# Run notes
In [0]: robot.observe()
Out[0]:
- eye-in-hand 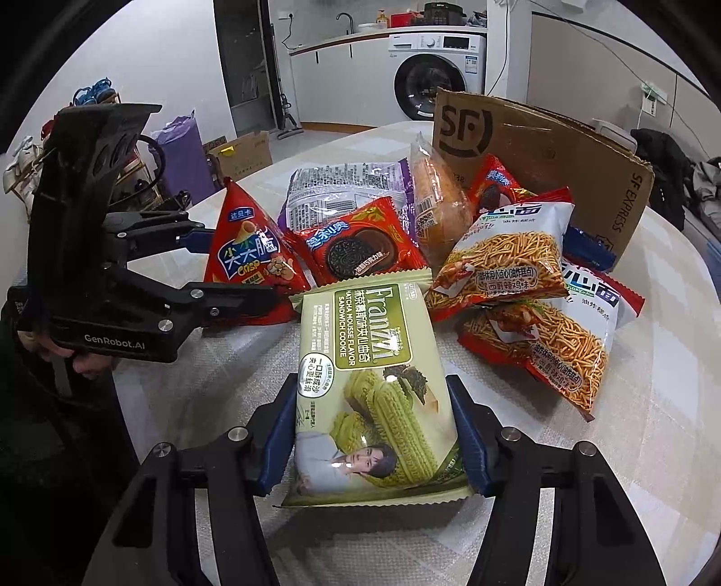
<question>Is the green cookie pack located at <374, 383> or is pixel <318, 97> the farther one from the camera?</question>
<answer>pixel <318, 97></answer>
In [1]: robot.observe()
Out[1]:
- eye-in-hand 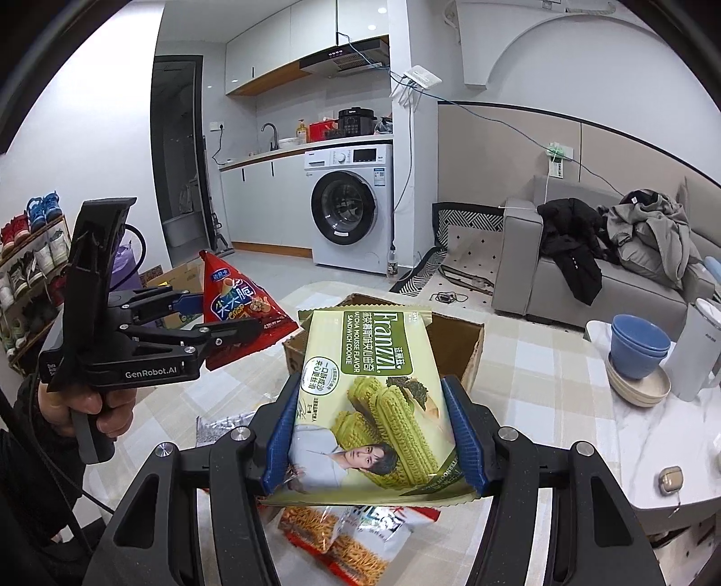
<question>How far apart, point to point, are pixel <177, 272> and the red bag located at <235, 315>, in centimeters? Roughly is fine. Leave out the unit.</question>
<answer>175</answer>
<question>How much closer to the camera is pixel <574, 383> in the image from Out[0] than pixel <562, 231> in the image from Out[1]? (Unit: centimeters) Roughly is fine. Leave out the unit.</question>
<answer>106</answer>
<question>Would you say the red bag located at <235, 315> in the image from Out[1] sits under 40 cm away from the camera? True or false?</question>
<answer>True.</answer>
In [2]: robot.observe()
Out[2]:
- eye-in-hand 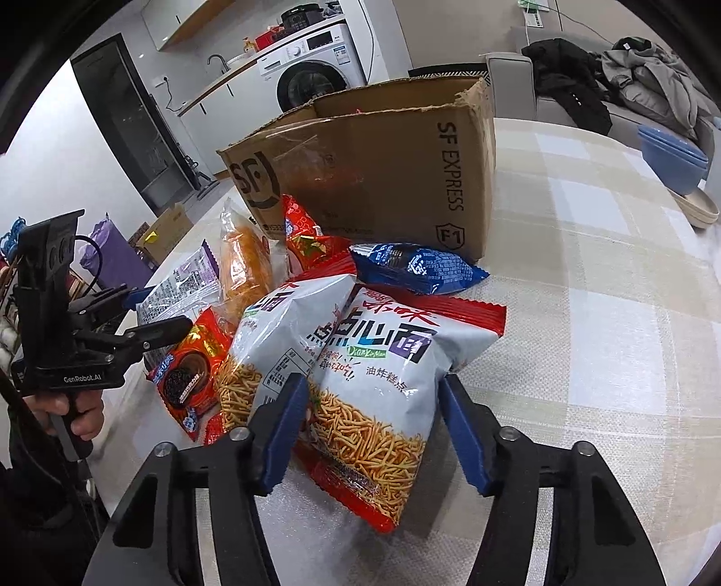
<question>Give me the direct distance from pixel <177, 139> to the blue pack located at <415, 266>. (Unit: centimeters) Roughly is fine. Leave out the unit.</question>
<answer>333</answer>
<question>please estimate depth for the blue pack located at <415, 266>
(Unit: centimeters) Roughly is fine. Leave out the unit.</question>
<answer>14</answer>
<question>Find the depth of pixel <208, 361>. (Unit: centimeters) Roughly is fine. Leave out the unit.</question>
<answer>17</answer>
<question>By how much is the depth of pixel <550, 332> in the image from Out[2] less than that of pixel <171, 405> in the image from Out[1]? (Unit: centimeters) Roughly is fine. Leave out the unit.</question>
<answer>23</answer>
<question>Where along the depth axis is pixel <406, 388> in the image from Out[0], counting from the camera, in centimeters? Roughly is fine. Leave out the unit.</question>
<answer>10</answer>
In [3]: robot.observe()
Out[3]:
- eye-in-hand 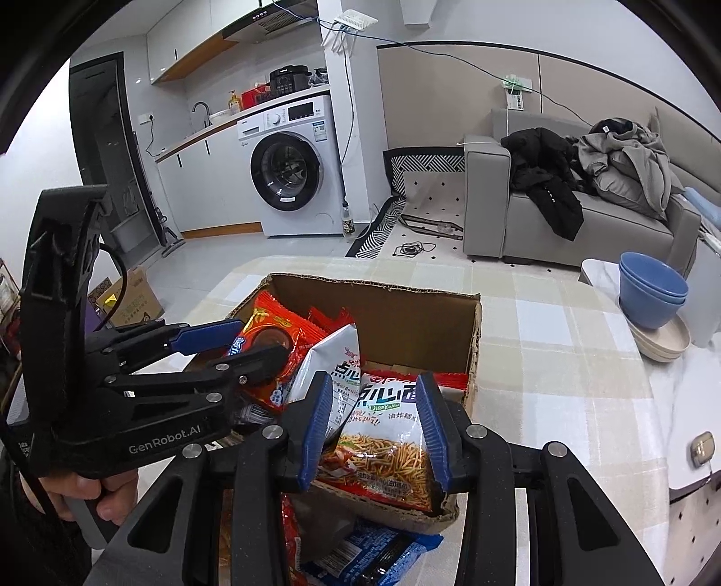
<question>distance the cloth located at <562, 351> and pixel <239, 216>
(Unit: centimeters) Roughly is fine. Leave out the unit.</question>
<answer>238</answer>
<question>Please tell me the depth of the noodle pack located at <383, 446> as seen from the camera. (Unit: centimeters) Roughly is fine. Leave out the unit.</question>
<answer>16</answer>
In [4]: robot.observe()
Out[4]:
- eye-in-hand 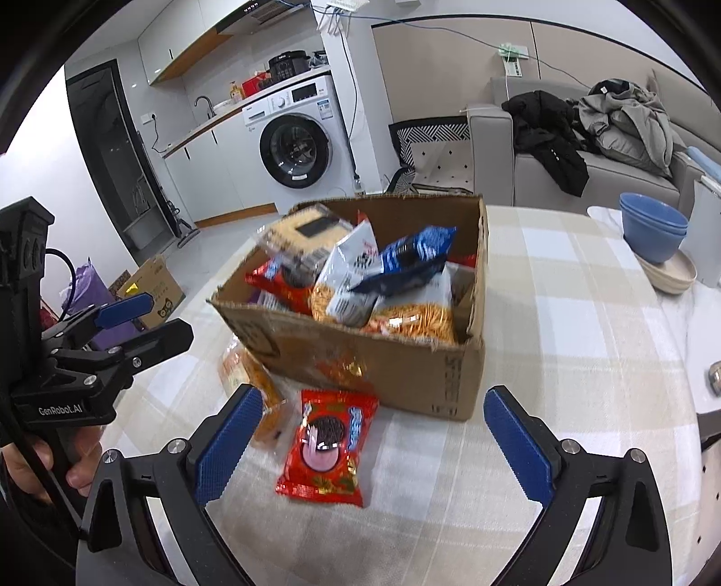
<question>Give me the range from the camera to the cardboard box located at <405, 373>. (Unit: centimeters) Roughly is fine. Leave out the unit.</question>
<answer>18</answer>
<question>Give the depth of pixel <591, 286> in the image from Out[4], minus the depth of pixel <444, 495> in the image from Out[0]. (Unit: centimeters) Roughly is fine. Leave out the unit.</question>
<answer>20</answer>
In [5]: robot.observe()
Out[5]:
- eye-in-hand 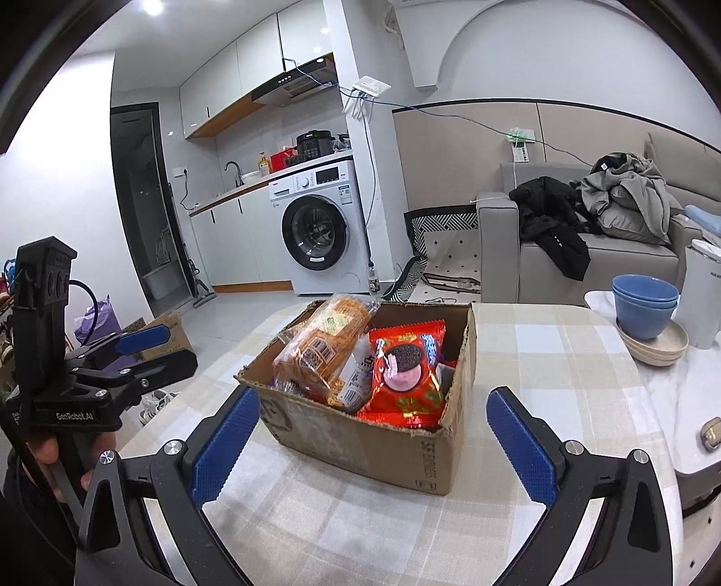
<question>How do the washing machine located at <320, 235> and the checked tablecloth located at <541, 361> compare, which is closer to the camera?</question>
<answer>checked tablecloth</answer>
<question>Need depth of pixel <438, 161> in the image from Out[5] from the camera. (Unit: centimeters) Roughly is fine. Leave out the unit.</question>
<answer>189</answer>
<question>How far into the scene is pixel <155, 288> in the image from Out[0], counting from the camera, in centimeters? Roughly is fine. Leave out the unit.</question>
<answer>10</answer>
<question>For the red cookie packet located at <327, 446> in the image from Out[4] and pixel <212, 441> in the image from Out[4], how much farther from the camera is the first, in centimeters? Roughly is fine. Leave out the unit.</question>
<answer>13</answer>
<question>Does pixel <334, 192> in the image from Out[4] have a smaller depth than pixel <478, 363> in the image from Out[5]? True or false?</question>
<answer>False.</answer>
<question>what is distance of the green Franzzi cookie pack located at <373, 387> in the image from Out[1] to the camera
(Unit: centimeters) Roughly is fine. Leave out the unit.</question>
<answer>10</answer>
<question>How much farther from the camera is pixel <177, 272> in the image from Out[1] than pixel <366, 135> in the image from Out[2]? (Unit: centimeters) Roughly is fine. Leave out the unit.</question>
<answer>132</answer>
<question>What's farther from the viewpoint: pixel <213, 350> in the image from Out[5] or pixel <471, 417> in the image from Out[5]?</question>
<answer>pixel <213, 350> in the image from Out[5]</answer>
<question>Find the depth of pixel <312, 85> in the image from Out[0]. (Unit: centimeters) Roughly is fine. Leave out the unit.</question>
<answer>205</answer>
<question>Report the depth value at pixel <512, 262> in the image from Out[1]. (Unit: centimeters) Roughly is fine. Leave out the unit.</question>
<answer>134</answer>
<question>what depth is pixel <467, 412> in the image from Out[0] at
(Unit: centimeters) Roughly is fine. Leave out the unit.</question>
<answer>9</answer>
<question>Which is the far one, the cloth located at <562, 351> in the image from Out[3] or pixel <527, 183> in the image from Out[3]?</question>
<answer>pixel <527, 183> in the image from Out[3]</answer>
